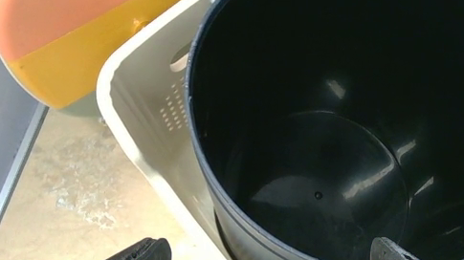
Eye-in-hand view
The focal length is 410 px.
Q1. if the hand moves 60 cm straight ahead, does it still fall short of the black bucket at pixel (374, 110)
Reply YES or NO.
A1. NO.

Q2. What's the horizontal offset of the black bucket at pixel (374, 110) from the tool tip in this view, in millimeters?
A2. 102 mm to the right.

